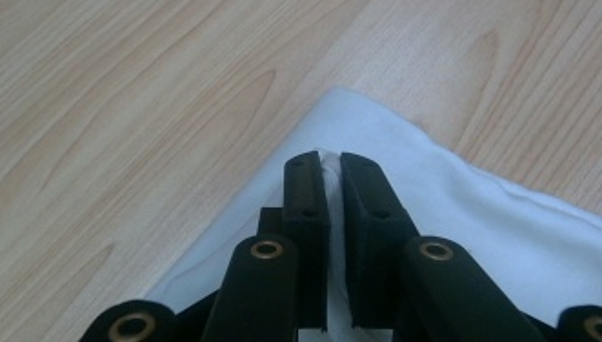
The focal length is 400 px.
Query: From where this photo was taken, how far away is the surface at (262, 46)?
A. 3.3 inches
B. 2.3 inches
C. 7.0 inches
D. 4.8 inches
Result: C
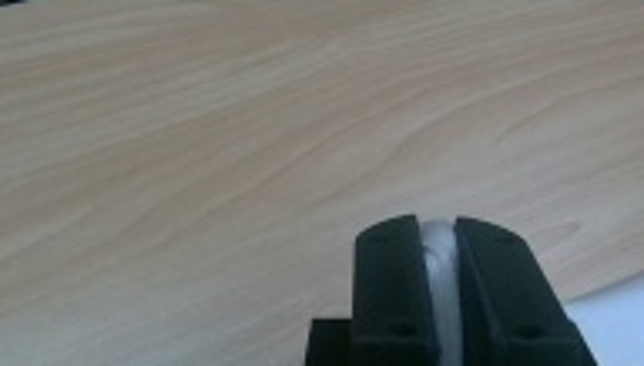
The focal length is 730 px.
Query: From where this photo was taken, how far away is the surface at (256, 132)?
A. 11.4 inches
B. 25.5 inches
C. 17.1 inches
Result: A
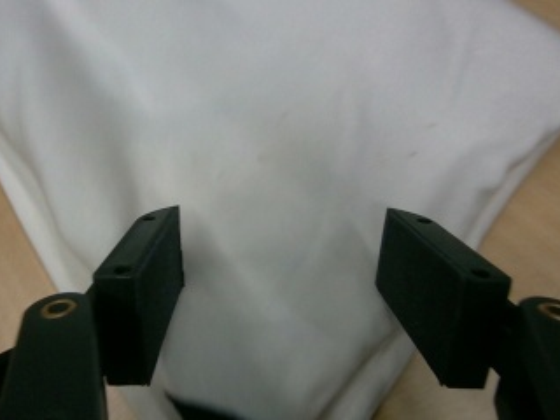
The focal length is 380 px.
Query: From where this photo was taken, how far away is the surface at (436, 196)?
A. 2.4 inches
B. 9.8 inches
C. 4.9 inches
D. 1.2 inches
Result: C
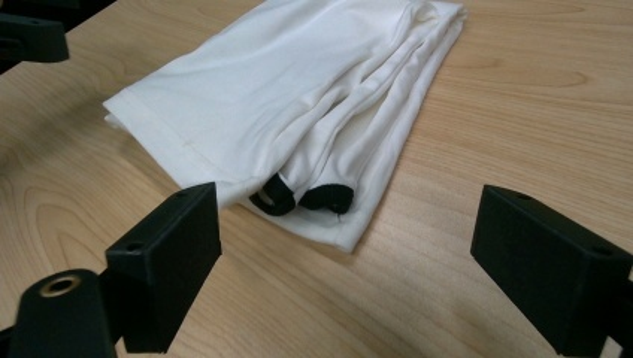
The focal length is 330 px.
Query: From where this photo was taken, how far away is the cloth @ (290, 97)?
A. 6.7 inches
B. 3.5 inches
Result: A
